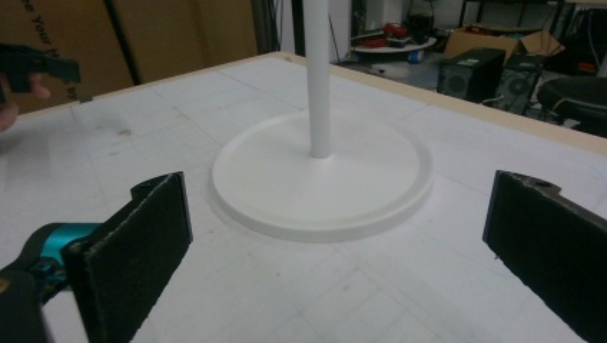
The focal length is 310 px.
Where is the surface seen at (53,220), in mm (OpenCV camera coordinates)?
(-212, 42, 262)

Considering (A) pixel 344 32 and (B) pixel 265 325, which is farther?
(A) pixel 344 32

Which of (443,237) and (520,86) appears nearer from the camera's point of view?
(443,237)

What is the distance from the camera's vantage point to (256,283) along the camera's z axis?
0.643 ft

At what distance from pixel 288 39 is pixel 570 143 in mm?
1925

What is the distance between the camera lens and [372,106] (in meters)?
0.416

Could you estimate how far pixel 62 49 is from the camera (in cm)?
155.4

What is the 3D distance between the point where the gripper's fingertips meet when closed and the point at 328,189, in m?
0.141

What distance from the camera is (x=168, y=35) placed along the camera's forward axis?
67.70 inches

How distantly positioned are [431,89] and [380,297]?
2.218m

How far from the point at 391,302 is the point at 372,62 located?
2.849m

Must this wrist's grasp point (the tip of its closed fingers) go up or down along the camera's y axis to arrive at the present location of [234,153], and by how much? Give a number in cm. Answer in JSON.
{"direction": "up", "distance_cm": 2.4}

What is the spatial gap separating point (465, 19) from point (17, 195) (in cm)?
324.4

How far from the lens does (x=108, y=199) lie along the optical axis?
0.282m

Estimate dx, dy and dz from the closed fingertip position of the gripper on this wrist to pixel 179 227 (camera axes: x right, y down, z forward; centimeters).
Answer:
(-4.3, 0.9, -2.6)

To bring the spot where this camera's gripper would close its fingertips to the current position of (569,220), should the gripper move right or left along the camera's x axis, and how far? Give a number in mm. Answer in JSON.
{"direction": "right", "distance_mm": 48}

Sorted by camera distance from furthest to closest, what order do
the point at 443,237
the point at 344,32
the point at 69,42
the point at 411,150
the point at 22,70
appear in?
the point at 344,32 > the point at 69,42 > the point at 22,70 > the point at 411,150 > the point at 443,237

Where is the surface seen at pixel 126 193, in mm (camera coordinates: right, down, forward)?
(-164, 21, 287)

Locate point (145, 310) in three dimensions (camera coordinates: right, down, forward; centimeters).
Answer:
(-3.5, 3.1, 6.9)

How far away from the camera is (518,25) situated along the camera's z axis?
94.36 inches

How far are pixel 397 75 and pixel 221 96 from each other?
2223mm

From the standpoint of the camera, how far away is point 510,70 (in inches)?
55.55

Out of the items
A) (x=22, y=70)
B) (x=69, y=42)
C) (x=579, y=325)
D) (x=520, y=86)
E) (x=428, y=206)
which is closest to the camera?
(x=579, y=325)

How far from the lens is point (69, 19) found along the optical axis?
152.7 centimetres

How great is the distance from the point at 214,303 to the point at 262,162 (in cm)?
14.2

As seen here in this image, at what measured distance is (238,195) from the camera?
25.4 centimetres
